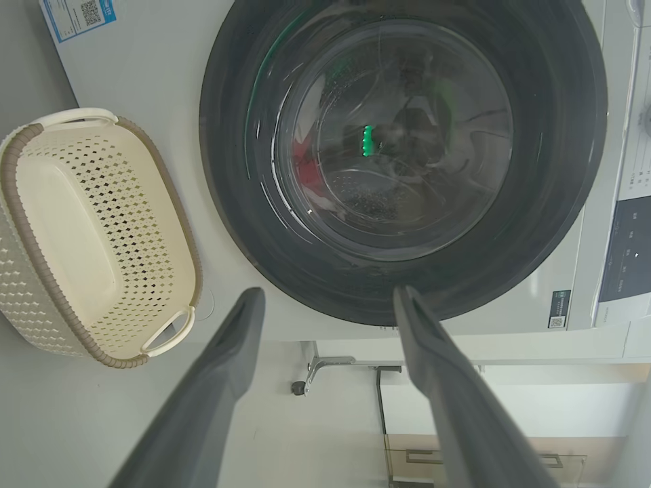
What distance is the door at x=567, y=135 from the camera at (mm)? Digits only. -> 359
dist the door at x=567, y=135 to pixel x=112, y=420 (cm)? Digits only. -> 71.6
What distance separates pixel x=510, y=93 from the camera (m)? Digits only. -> 0.384
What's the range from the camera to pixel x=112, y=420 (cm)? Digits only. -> 48.4
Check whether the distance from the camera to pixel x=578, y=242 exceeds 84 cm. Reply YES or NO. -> NO
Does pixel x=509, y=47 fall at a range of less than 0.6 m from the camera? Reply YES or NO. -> YES
